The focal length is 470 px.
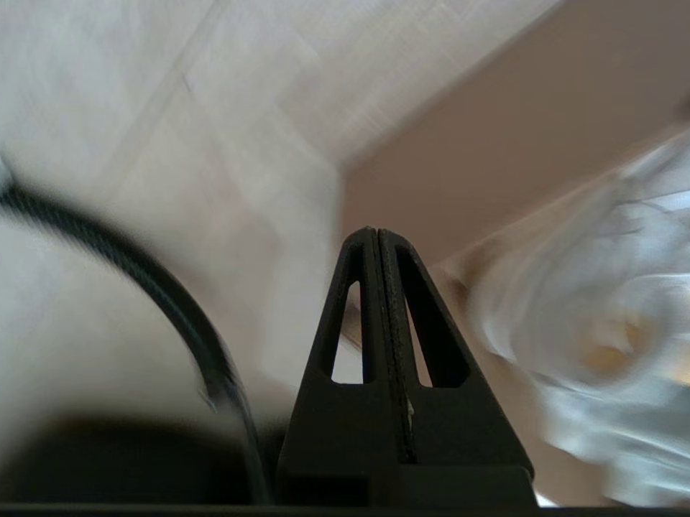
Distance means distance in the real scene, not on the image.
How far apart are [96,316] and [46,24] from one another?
0.783 feet

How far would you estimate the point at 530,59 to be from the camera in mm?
238

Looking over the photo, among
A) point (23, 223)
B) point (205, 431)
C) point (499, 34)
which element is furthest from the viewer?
point (205, 431)

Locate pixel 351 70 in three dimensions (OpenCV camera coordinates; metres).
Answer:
(0.003, -0.101, 0.252)

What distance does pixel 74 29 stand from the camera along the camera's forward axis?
0.242 meters

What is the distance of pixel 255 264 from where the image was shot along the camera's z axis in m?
0.344

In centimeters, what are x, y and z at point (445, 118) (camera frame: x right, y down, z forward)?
(5.5, -7.8, 26.2)

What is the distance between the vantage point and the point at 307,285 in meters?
0.355

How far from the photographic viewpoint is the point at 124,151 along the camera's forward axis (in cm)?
28.8

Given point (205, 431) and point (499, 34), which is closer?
point (499, 34)

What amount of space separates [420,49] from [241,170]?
127mm

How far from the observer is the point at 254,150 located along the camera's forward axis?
285 millimetres

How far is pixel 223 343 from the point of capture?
39.4 centimetres

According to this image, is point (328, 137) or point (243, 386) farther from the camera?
point (243, 386)

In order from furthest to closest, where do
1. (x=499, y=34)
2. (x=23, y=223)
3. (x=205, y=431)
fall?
(x=205, y=431)
(x=23, y=223)
(x=499, y=34)

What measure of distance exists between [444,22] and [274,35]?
86 millimetres

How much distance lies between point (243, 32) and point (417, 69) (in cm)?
9.3

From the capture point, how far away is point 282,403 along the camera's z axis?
444 millimetres

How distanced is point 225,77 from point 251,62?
18 millimetres

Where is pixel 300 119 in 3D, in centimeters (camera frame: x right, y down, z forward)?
(-2.6, -8.0, 27.1)

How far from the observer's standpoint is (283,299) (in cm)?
36.5

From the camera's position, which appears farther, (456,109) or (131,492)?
(131,492)
